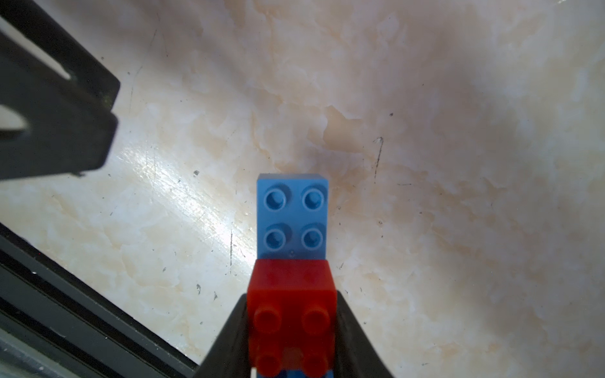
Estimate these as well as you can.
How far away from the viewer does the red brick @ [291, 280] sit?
approx. 3.3 inches
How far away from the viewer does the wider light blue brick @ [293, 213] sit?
approx. 3.8 inches
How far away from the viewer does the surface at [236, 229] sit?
approx. 6.7 inches
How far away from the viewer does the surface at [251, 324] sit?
approx. 3.2 inches
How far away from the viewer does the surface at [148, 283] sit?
approx. 6.6 inches
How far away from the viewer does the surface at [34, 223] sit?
approx. 5.9 inches
